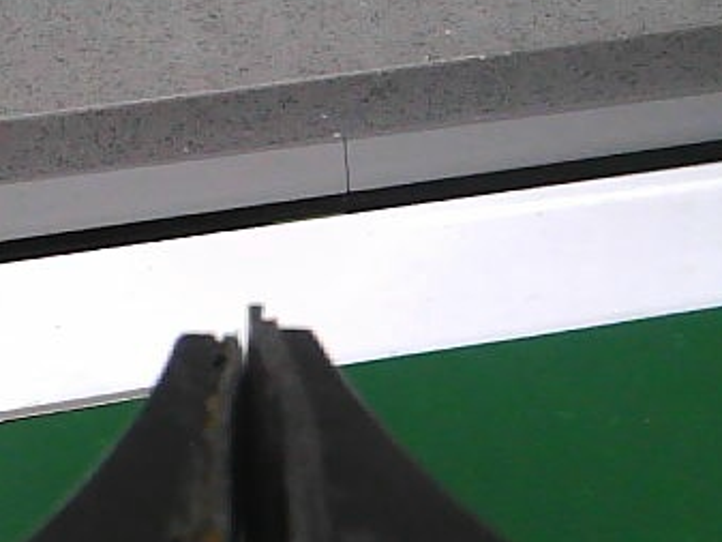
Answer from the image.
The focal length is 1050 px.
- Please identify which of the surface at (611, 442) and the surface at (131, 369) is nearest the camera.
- The surface at (611, 442)
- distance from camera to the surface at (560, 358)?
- About 0.435 metres
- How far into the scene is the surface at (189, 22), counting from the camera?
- About 0.617 metres
